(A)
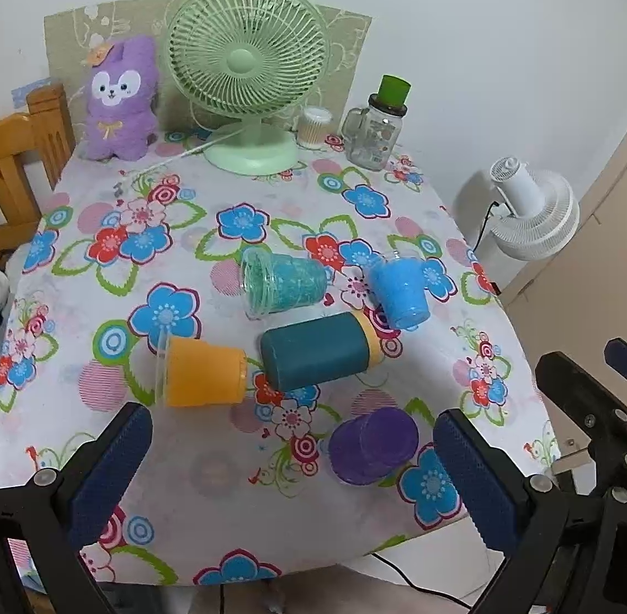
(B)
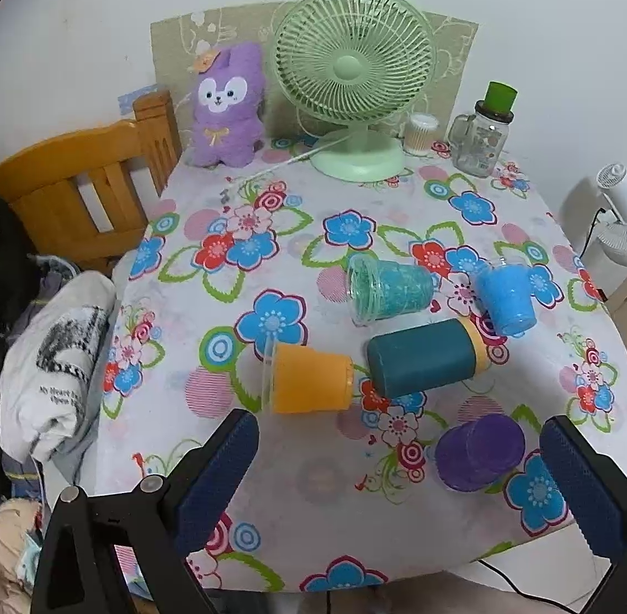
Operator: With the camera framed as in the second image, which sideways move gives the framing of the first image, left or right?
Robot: Right
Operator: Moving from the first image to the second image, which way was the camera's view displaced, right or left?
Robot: Left
